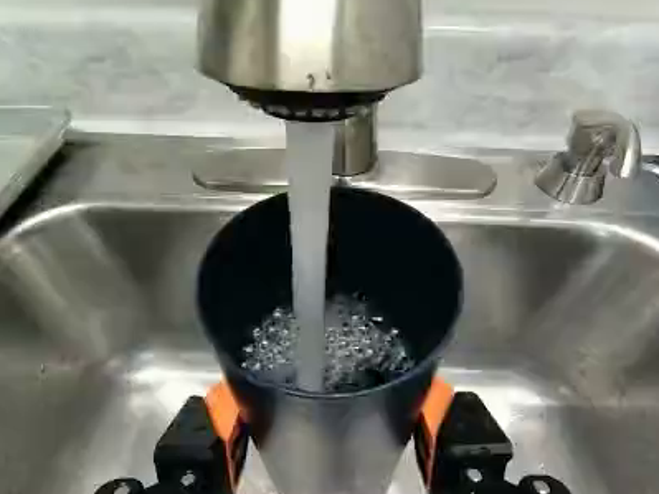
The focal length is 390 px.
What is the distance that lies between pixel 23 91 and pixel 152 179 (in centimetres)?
17.6

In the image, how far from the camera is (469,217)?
32.4cm

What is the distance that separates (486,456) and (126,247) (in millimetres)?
339

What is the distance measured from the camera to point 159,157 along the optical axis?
0.38 metres

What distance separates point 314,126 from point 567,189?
0.31m

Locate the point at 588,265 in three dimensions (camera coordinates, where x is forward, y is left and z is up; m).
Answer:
(0.327, -0.214, -0.016)

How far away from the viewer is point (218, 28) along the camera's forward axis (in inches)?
3.57

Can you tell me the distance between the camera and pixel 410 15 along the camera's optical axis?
89mm

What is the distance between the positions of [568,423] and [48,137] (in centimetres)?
54.7

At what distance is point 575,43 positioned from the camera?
35.8cm

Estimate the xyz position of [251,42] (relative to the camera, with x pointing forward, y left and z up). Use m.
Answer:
(0.085, 0.015, 0.040)

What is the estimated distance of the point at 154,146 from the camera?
1.284 ft

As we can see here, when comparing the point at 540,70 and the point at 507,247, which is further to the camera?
the point at 540,70

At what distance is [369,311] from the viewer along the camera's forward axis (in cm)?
14.6

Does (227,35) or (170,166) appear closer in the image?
(227,35)

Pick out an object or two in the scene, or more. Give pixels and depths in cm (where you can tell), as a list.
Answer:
- cup [329, 465]
- sink [643, 489]: 28.6 cm

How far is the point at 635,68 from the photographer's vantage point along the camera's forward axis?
0.37 metres
